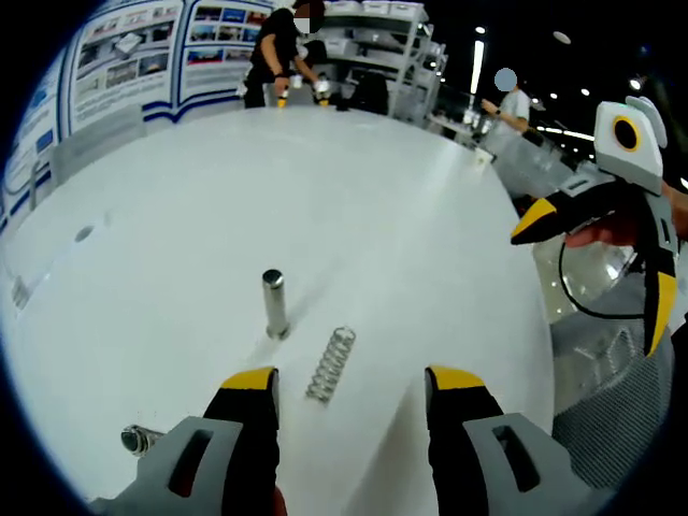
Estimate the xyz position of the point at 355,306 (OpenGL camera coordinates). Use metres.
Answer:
(0.006, -0.035, -0.182)

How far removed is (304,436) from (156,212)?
301 mm

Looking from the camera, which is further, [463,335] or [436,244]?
[436,244]

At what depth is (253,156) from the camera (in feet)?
1.227

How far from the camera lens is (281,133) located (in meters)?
0.520

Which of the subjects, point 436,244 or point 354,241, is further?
point 436,244

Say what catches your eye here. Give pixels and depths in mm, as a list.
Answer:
- pin (274, 302): 121 mm
- spring (330, 362): 142 mm

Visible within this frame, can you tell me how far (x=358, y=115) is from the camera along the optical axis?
3.493 feet

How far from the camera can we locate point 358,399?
0.128m

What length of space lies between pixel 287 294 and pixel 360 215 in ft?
0.487

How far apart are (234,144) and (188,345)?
0.464m

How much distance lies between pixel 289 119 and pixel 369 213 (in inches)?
25.51

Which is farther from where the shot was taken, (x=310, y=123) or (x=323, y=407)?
(x=310, y=123)

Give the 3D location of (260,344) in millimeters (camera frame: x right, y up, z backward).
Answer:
(-60, -56, -142)

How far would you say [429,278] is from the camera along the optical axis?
224mm

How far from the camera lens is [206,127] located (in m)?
0.541

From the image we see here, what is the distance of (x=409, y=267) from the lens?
0.229m

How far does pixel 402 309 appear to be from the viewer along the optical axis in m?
0.189
